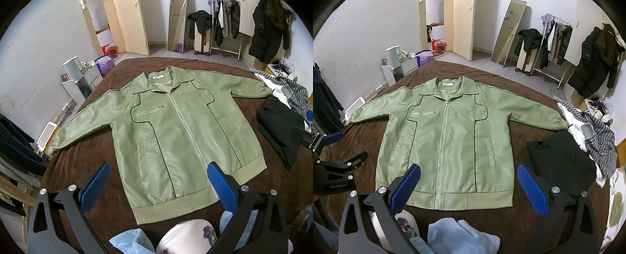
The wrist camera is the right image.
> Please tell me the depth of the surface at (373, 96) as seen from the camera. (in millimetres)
The camera sees the surface at (373, 96) at a depth of 1220 millimetres.
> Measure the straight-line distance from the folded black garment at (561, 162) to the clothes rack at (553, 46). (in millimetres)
The real-world distance between the folded black garment at (561, 162) and the clothes rack at (553, 46) is approximately 1754 millimetres.
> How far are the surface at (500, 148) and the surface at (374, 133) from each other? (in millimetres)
In the real scene, the surface at (500, 148) and the surface at (374, 133) are separated by 556 millimetres, point to point.
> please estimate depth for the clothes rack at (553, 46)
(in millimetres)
The range from the camera to the clothes rack at (553, 46) is 1099 millimetres.
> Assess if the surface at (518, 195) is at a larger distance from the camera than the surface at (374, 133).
No
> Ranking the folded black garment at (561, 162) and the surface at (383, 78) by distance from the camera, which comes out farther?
Seen from the camera, of the folded black garment at (561, 162) and the surface at (383, 78) the further one is the surface at (383, 78).
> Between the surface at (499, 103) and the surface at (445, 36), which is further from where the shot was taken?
Given the surface at (445, 36) and the surface at (499, 103), the farther one from the lens is the surface at (445, 36).
